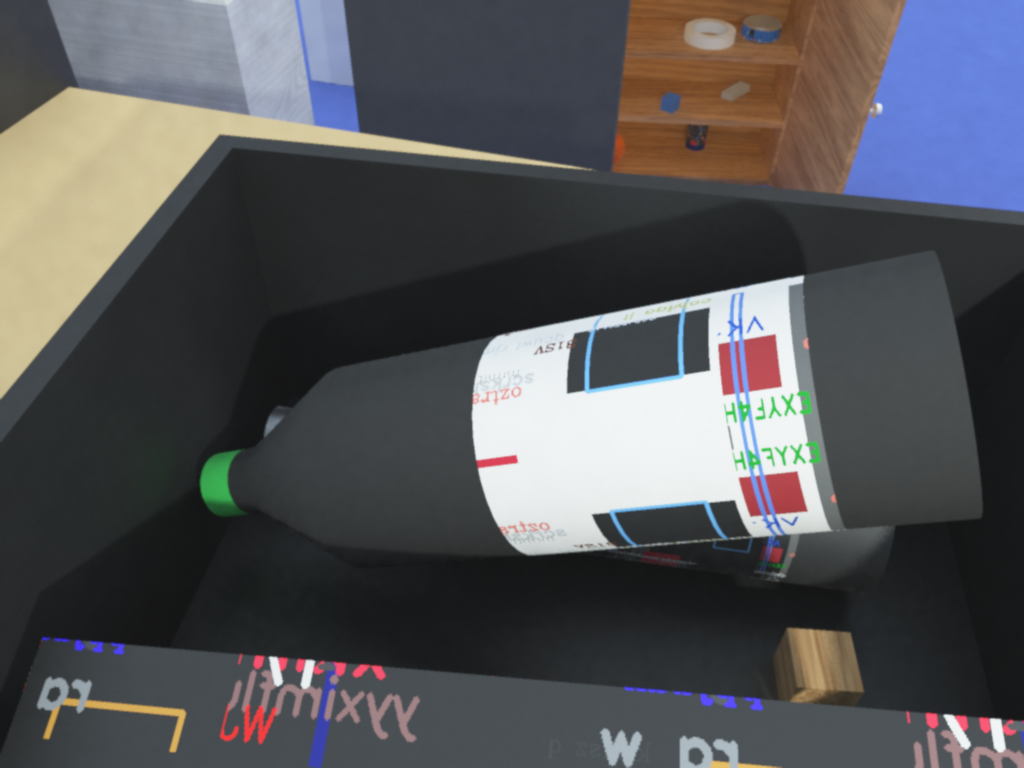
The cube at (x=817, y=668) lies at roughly 36.8 cm from the camera.
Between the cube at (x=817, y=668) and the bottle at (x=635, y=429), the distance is 16.8 cm.
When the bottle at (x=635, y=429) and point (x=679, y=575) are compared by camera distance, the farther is point (x=679, y=575).
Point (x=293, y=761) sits 24.1 cm from the camera.
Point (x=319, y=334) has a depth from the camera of 47.9 cm.
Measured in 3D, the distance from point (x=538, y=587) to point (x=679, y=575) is 7.2 cm.
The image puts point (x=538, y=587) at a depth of 42.6 cm.
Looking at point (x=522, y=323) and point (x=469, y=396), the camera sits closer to point (x=469, y=396).
